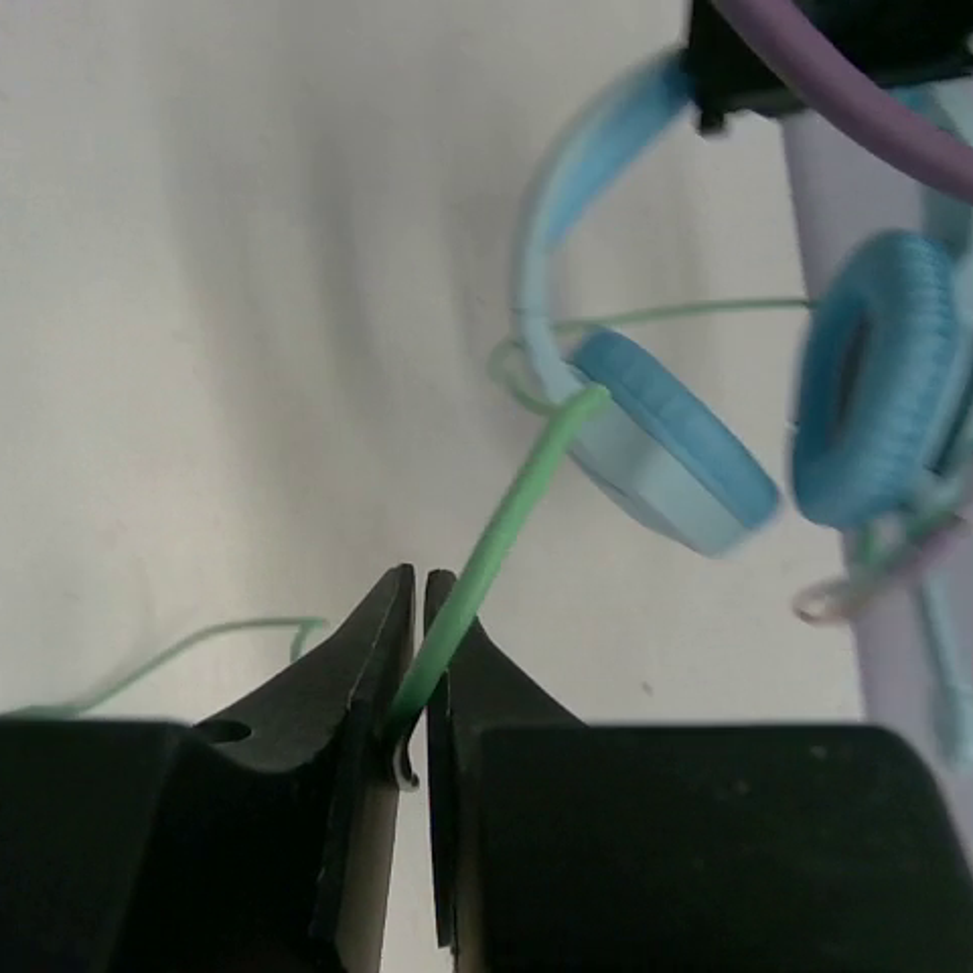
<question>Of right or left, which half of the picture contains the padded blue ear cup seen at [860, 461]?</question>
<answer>Right.</answer>
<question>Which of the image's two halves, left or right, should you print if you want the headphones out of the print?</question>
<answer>Left.</answer>
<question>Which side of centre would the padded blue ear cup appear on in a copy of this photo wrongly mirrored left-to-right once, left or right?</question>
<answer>Left.</answer>
